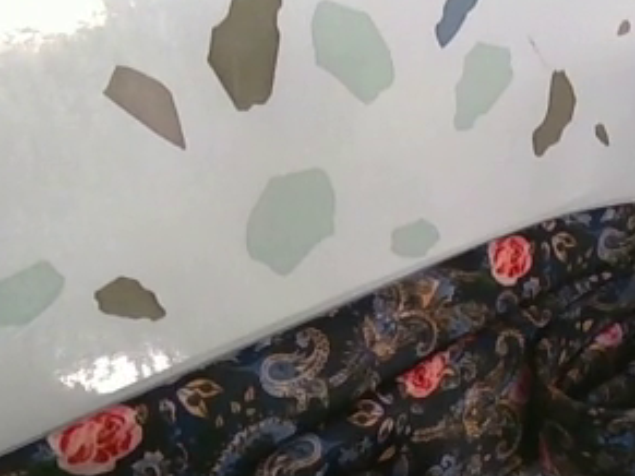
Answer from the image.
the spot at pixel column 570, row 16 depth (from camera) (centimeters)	18.4
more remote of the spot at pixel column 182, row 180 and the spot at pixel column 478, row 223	spot at pixel column 478, row 223
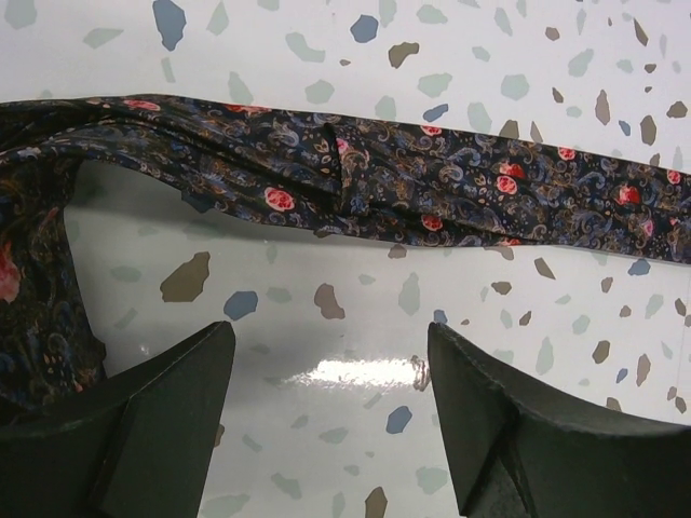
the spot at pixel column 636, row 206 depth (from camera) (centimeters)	25.5
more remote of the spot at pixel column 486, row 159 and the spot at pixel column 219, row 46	spot at pixel column 486, row 159
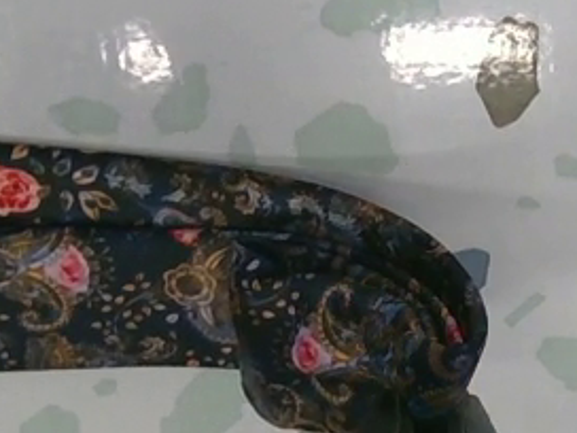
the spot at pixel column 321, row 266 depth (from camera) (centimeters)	15.2
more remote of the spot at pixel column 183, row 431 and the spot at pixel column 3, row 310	spot at pixel column 183, row 431
